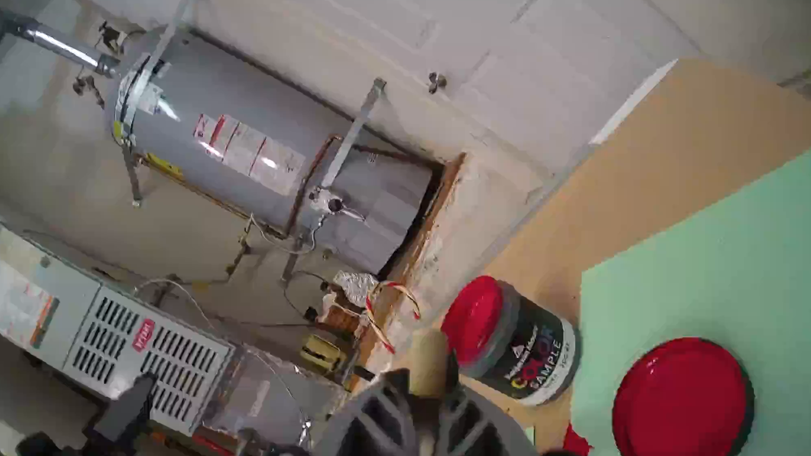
Q1. What would you say the width of the paint located at (514, 346) is (inches)?
A1. Close to 2.5 inches.

Q2. How long is the paint located at (514, 346), as best you can tell (inches)?
A2. around 4.0 inches

Q3. depth of the paint located at (514, 346)
Measure in inches.
A3. That's 9.8 inches.

